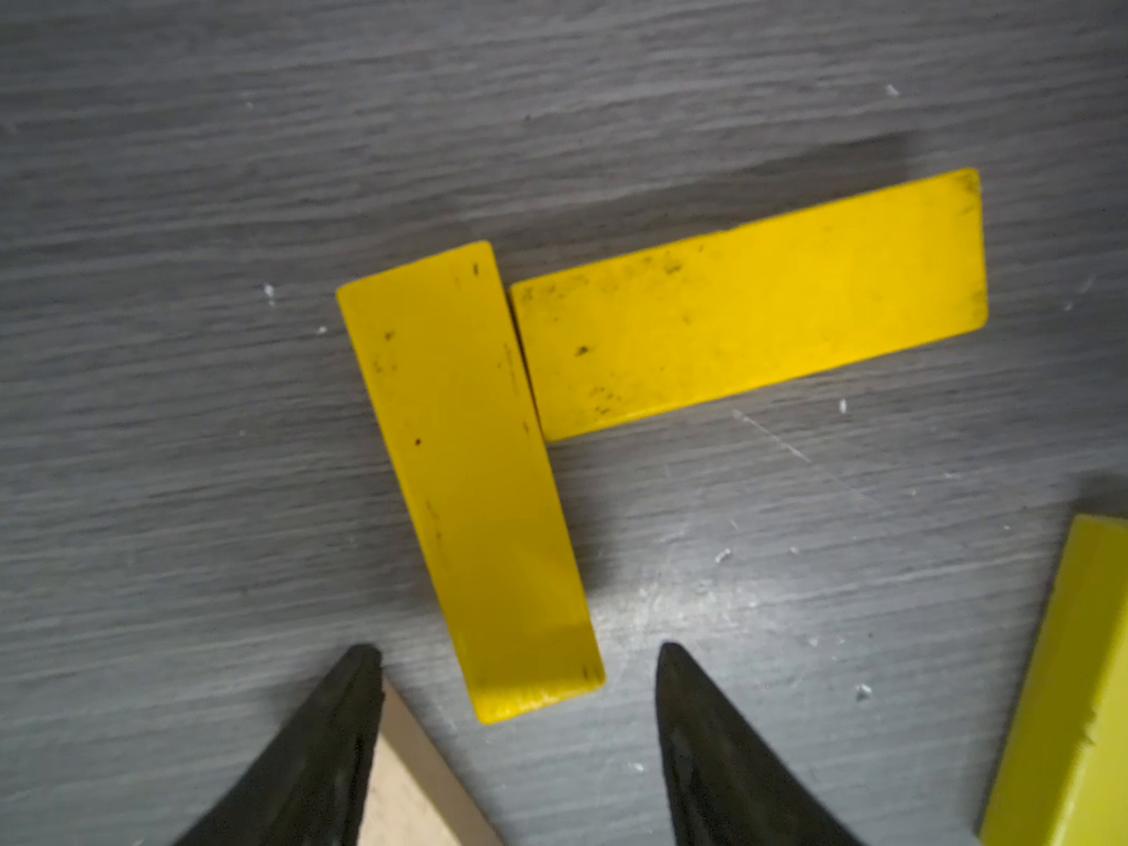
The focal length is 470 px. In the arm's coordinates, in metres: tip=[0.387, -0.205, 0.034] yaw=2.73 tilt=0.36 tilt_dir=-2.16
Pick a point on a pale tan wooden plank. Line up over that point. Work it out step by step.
Pale tan wooden plank: at (411, 776)
Where the gripper would land: (505, 674)
Offset right in the picture ≈ -0.020 m
Offset up in the picture ≈ -0.023 m
Picture right, in the arm's axes = (cos(yaw), sin(yaw)) = (cos(2.73), sin(2.73)) = (-0.916, 0.400)
Picture up, in the arm's axes = (-sin(yaw), cos(yaw)) = (-0.400, -0.916)
Move = offset right × picture right + offset up × picture up = -0.020 × (-0.916, 0.400) + (-0.023) × (-0.400, -0.916) = (0.028, 0.013) m
New position = tip + move = (0.387, -0.205) + (0.028, 0.013) = (0.415, -0.192) m
Distance to move = √(0.028² + 0.013²) = 0.031 m
Already lined up (within 0.02 m)? 0.031 ≥ 0.02, so no
